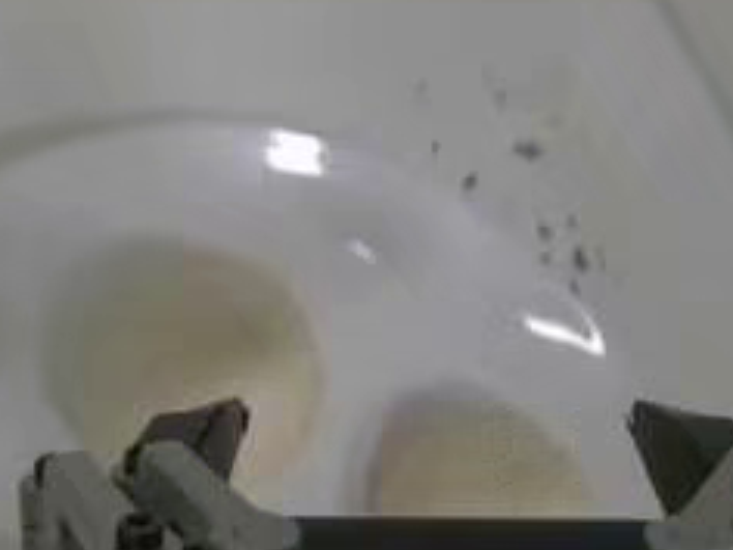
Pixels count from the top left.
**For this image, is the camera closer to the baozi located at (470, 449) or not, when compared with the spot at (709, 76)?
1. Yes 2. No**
1

